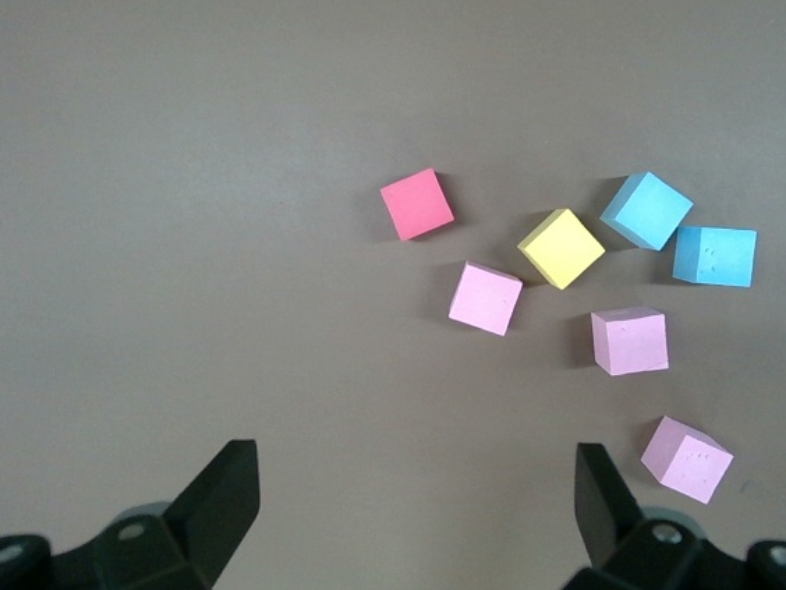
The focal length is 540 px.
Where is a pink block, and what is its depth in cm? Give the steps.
Location: (484, 299)
Edges: (456, 289), (513, 307)
Span in pixels = √((513 − 456)² + (307 − 289)²) = 60 px
True span ≈ 6.4 cm
Depth = focal length × true span / span in pixels = 540 × 6.4 / 60 = 57.6 cm
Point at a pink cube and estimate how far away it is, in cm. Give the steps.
Location: (683, 458)
Edges: (670, 487), (701, 432)
Span in pixels = √((701 − 670)² + (487 − 432)²) = 63 px
True span ≈ 7.0 cm
Depth = focal length × true span / span in pixels = 540 × 7.0 / 63 = 60.0 cm
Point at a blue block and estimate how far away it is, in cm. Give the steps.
Location: (648, 208)
Edges: (619, 191), (674, 230)
Span in pixels = √((674 − 619)² + (230 − 191)²) = 67 px
True span ≈ 7.1 cm
Depth = focal length × true span / span in pixels = 540 × 7.1 / 67 = 57.2 cm
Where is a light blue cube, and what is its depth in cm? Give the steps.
Location: (714, 255)
Edges: (712, 283), (717, 227)
Span in pixels = √((717 − 712)² + (283 − 227)²) = 56 px
True span ≈ 5.9 cm
Depth = focal length × true span / span in pixels = 540 × 5.9 / 56 = 56.9 cm
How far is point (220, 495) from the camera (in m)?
0.128
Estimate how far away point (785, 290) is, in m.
0.635
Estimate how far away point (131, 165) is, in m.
0.615
